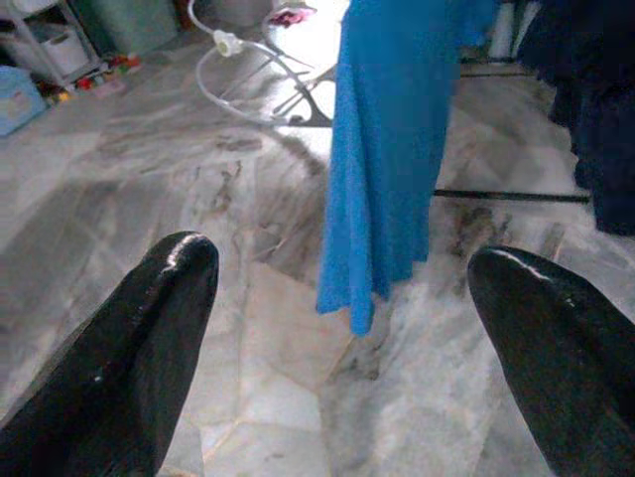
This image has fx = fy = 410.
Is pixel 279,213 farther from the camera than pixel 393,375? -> yes
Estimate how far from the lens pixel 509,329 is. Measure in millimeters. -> 85 millimetres
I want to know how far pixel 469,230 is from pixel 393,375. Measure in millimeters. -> 410 millimetres
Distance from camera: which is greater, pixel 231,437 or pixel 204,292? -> pixel 231,437
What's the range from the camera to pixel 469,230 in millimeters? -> 968 millimetres
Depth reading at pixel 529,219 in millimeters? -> 967 millimetres
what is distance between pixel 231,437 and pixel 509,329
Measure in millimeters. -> 762 millimetres
